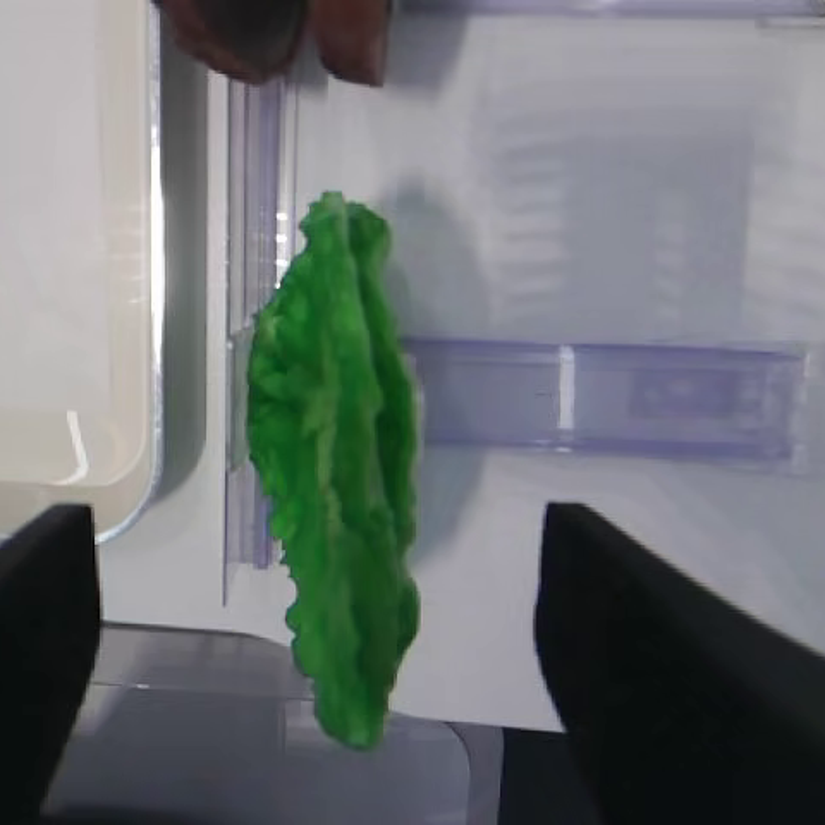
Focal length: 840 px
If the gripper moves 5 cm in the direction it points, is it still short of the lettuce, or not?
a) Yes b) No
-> b
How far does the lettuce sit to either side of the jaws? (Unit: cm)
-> 0.3 cm right
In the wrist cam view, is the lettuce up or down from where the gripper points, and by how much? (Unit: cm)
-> 1.1 cm up
